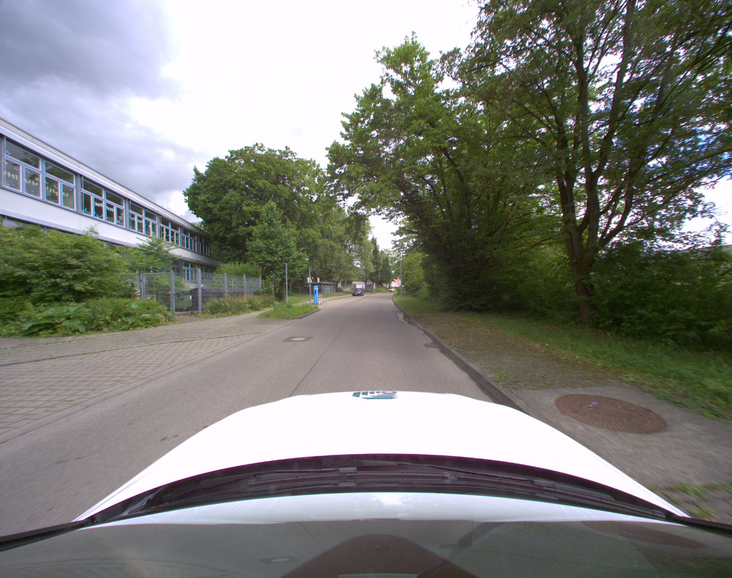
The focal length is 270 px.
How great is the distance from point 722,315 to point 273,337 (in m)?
10.6

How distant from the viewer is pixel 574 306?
9508 millimetres

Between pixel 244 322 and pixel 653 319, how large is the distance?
13331 millimetres

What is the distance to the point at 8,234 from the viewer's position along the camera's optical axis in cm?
1042

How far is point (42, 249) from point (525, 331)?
15856 mm

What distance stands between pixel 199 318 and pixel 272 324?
13.8 ft

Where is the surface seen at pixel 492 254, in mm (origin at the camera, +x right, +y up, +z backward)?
(5955, 1595, -13479)

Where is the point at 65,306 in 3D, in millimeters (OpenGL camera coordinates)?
(-10502, -639, -9414)

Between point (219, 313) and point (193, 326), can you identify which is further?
point (219, 313)

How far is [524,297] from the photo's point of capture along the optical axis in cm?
1181

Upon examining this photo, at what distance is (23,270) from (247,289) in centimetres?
1058

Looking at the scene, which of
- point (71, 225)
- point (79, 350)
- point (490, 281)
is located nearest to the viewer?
point (79, 350)

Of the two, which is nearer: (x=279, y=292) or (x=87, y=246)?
(x=87, y=246)

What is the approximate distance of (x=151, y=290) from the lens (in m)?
16.4

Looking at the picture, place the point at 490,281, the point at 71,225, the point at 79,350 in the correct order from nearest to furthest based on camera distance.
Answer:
the point at 79,350, the point at 490,281, the point at 71,225

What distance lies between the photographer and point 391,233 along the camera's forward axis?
2003cm

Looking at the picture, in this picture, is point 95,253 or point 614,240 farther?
point 95,253

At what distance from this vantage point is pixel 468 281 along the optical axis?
13.4 metres

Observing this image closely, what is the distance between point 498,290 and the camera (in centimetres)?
1431

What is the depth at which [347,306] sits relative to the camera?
884 inches

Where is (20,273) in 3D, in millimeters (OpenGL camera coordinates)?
(-11487, 460, -8967)

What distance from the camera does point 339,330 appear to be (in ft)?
33.1

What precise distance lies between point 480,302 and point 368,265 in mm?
47772
